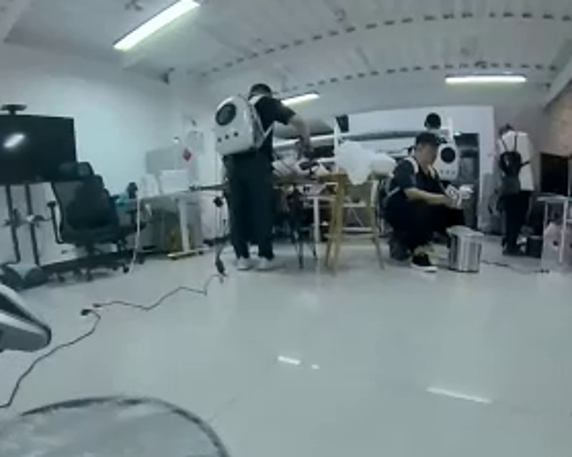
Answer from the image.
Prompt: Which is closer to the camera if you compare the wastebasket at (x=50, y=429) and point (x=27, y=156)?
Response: Looks like the wastebasket at (x=50, y=429).

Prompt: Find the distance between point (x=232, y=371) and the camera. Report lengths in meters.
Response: Somewhere near 0.805 meters.

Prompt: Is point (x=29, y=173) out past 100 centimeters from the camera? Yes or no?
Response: Yes

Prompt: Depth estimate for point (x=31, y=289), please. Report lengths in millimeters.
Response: Approximately 2188 millimeters.

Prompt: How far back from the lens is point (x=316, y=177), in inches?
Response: Estimated at 91.0 inches.

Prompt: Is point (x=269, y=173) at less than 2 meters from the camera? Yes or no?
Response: No

